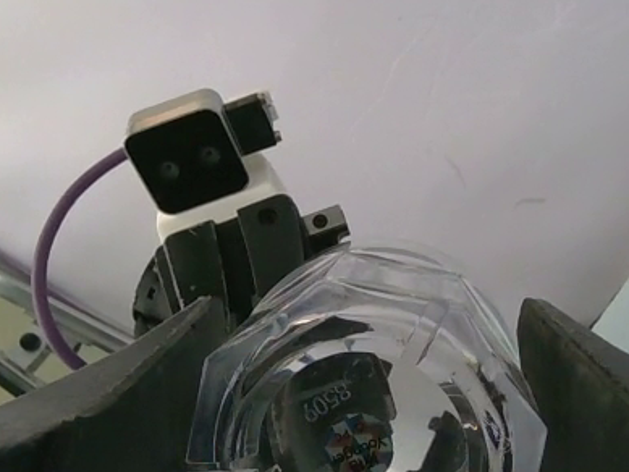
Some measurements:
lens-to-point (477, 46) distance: 67.5 cm
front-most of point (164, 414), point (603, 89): point (164, 414)
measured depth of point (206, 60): 71.5 cm
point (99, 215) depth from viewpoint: 78.0 cm
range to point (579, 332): 11.2 cm
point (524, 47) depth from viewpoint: 66.7 cm
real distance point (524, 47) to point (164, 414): 65.7 cm
